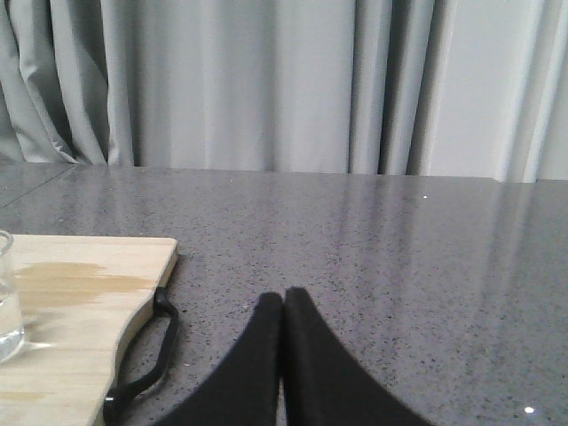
**Question:** How much distance lies between point column 51, row 243 and point column 17, row 386, point to point?
A) 8.1cm
B) 17.6cm
C) 11.9cm
**Answer:** B

**Question:** How big is the depth gap between point column 495, row 138 and point column 56, row 272?
A) 57.5cm
B) 38.4cm
C) 86.2cm
**Answer:** B

**Question:** What's the as-the-crow-flies distance from point column 56, row 272 to point column 538, row 390?
A) 15.3cm
B) 47.7cm
C) 22.3cm
D) 32.6cm
**Answer:** D

**Question:** Q: distance between point column 437, row 51 and point column 222, row 302?
A) 53.9cm
B) 117.1cm
**Answer:** A

**Question:** Camera-to-point column 222, row 302 range?
A) 60.1cm
B) 32.6cm
C) 17.6cm
D) 9.6cm
**Answer:** B

**Question:** Along the viewing direction, how far away is point column 437, row 51?
A) 67.0cm
B) 33.1cm
C) 135.6cm
D) 16.3cm
**Answer:** A

**Question:** Tell me how far into the scene point column 538, row 390 sits, measured from the camera.
A) 41.1cm
B) 66.6cm
C) 25.3cm
**Answer:** C

